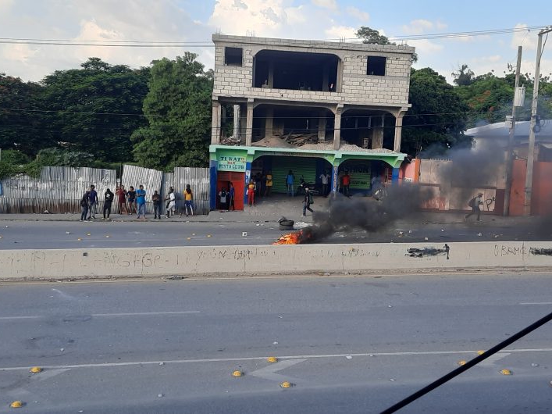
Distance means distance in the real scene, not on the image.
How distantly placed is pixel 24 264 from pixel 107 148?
1192 inches

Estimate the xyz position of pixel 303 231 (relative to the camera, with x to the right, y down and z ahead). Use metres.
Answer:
(0.86, 0.78, 18.16)

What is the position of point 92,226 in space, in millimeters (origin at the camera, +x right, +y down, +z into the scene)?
(-7433, 807, 23522)

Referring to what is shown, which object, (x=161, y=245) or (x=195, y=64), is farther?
(x=195, y=64)

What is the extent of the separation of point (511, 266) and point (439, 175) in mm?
10144

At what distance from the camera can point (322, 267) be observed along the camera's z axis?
45.3 ft

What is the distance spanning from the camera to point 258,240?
20.4 meters

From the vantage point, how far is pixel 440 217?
70.6 feet

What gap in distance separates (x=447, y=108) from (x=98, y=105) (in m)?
24.0

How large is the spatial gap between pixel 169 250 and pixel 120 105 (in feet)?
101

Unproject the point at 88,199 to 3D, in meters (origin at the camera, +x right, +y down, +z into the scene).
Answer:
(-8.07, -0.32, 25.00)

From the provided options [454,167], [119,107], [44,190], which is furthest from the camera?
[119,107]

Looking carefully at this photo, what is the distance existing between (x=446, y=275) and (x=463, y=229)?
358 inches

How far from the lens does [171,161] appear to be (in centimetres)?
3508

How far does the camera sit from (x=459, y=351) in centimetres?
841

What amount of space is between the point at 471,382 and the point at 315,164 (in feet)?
91.9

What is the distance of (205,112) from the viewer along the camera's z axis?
115 ft

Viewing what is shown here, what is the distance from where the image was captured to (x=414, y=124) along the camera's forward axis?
3508cm

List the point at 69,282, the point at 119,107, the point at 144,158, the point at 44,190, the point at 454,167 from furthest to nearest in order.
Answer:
1. the point at 119,107
2. the point at 144,158
3. the point at 44,190
4. the point at 454,167
5. the point at 69,282

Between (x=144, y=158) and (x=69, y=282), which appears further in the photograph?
(x=144, y=158)

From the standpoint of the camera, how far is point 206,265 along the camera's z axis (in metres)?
13.5

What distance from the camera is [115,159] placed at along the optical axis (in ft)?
137

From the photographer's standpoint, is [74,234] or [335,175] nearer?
[74,234]
